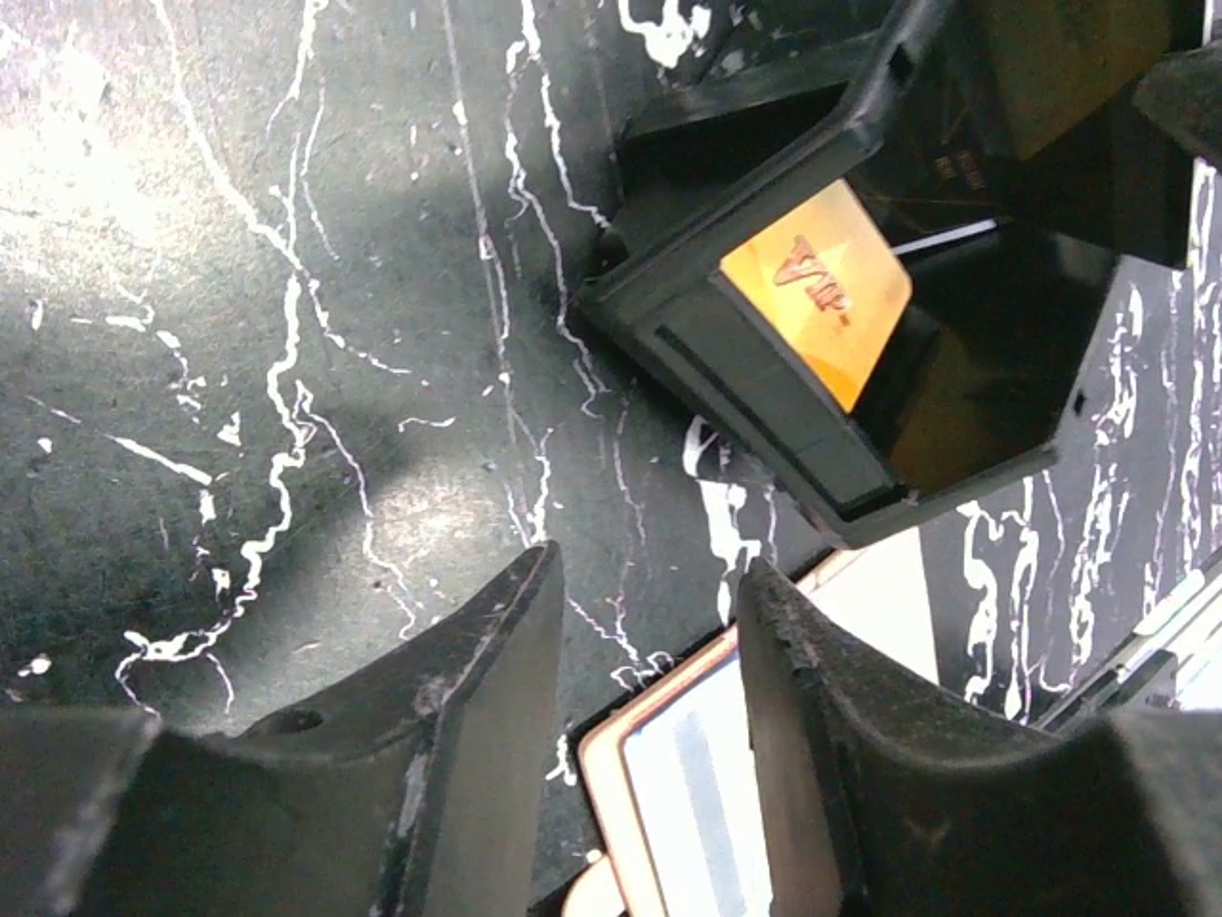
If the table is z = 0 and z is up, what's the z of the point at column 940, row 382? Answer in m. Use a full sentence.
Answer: The point at column 940, row 382 is 0.044 m above the table.
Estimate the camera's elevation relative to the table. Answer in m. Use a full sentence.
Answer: The lens's height over the table is 0.175 m.
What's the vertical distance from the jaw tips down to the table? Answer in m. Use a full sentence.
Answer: To bring its tips level with the table, the hand must descend 0.063 m.
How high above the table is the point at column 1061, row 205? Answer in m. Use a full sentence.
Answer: Relative to the table, the height of the point at column 1061, row 205 is 0.069 m.
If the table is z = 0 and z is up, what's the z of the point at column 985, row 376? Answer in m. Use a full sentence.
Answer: Relative to the table, the height of the point at column 985, row 376 is 0.055 m.
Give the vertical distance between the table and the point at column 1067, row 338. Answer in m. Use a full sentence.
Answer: Relative to the table, the height of the point at column 1067, row 338 is 0.071 m.
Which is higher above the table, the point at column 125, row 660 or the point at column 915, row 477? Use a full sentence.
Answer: The one that's higher is the point at column 915, row 477.
